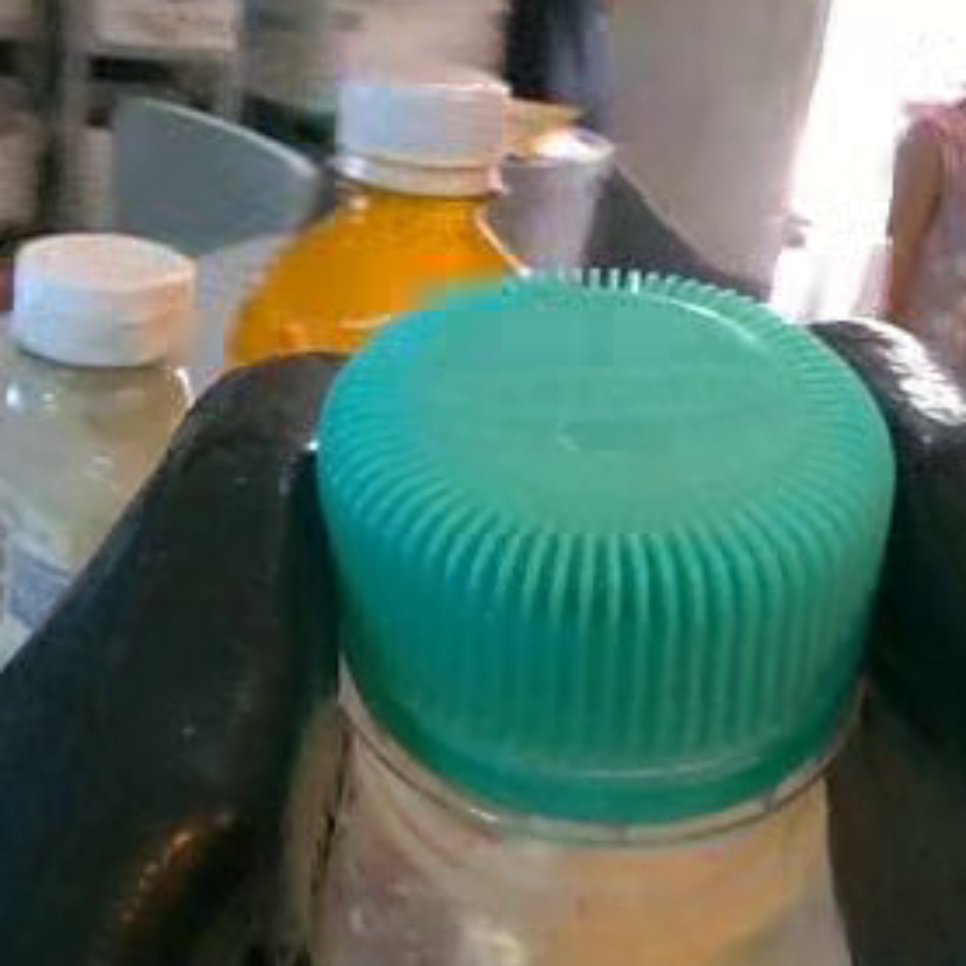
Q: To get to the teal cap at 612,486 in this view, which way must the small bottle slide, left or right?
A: Right.
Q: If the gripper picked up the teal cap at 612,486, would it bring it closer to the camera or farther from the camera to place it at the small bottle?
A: Farther.
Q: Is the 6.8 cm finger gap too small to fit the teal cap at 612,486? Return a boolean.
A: False
